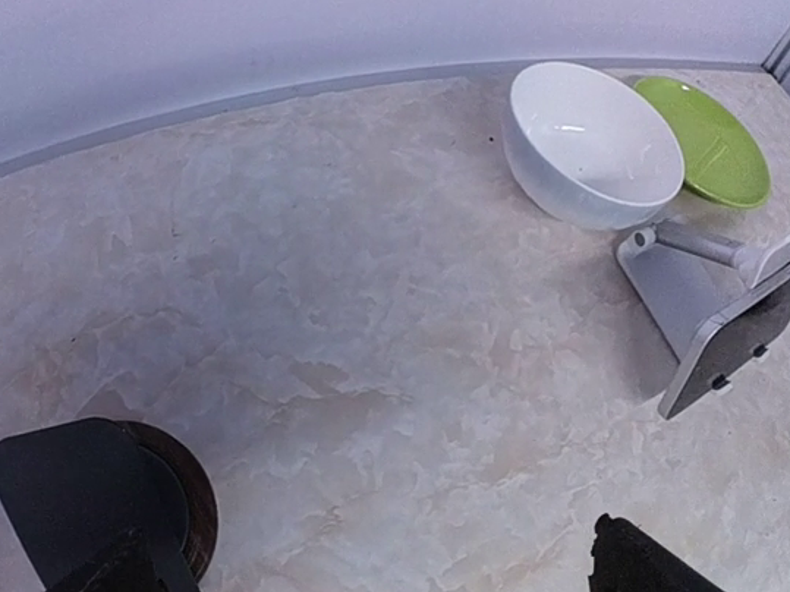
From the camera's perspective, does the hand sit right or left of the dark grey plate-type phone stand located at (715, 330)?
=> Left.
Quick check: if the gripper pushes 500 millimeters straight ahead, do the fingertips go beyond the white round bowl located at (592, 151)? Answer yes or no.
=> Yes.
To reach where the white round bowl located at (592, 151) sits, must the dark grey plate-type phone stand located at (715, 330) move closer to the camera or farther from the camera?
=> Farther.
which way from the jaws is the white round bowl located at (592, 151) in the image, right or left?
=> Right.
